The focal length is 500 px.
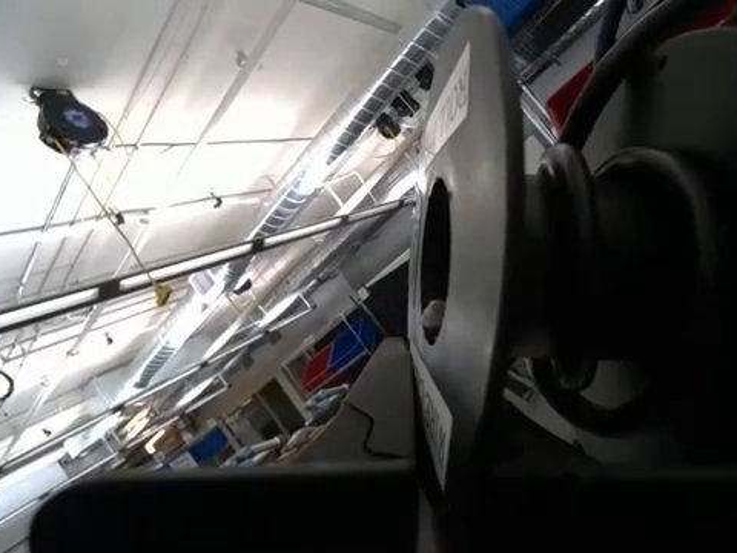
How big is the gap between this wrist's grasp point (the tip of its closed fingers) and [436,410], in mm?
35

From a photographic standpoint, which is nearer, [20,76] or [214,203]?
[20,76]

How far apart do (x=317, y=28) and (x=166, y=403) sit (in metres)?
3.862

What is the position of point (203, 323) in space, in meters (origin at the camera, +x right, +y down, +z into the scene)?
(-1.683, 0.480, 5.097)

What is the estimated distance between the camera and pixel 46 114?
8.025ft

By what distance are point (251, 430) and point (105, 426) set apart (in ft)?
4.933

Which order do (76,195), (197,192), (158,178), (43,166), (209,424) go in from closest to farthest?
(43,166), (76,195), (158,178), (197,192), (209,424)

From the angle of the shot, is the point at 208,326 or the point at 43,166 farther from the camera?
the point at 208,326

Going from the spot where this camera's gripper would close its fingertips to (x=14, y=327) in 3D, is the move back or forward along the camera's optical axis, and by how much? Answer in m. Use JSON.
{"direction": "forward", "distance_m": 2.346}

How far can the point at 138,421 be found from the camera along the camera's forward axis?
5.057 metres

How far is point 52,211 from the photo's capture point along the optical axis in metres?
3.225

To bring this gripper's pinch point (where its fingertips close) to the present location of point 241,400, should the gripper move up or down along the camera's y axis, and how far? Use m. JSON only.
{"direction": "down", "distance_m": 1.209}

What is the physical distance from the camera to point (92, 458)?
4875 millimetres

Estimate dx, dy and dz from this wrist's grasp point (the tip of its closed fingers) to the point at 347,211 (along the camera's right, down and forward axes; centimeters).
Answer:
(-22.0, -68.5, 498.4)

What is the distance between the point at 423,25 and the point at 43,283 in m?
3.501

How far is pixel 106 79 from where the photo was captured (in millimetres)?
2696

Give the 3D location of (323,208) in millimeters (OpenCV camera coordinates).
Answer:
(-455, -690, 5054)

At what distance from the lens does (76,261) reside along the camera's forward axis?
3785 millimetres

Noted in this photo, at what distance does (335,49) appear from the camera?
3768mm

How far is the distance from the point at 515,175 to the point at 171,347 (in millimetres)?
5422

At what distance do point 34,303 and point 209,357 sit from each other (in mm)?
2712

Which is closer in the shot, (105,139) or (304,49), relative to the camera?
(105,139)

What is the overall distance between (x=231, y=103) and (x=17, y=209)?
4.898 ft

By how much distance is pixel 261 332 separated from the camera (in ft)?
17.062

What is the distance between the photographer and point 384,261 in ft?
17.150

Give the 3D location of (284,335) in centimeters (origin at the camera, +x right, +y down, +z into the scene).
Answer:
(-86.2, 61.3, 515.9)

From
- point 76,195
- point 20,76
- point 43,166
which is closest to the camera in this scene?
point 20,76
